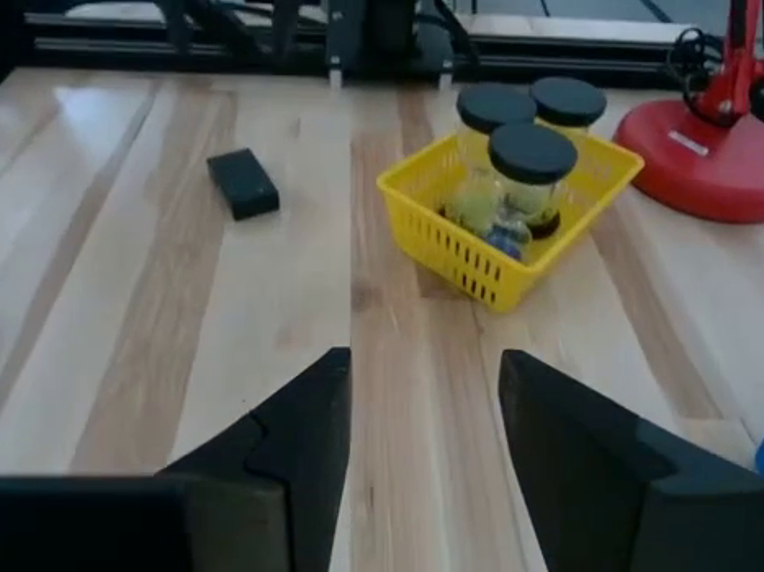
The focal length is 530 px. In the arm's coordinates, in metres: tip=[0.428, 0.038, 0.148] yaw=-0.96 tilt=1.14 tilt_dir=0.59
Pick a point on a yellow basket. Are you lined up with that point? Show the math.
Yellow basket: at (509, 205)
Going straight down, the gripper lands: below the picture
Gap right in the picture ≈ 0.071 m
Gap up in the picture ≈ 0.189 m
Picture right, in the arm's axes = (cos(yaw), sin(yaw)) = (cos(-0.96), sin(-0.96)) = (0.574, -0.819)
Picture up, in the arm's axes = (-sin(yaw), cos(yaw)) = (0.819, 0.574)
Move = gap right × picture right + gap up × picture up = 0.071 × (0.574, -0.819) + 0.189 × (0.819, 0.574) = (0.196, 0.050) m
Goal = tip + move = (0.428, 0.038) + (0.196, 0.050) = (0.624, 0.088) m
Distance to move = √(0.196² + 0.050²) = 0.202 m
Lined up (within 0.02 m)? 0.202 ≥ 0.02, so no
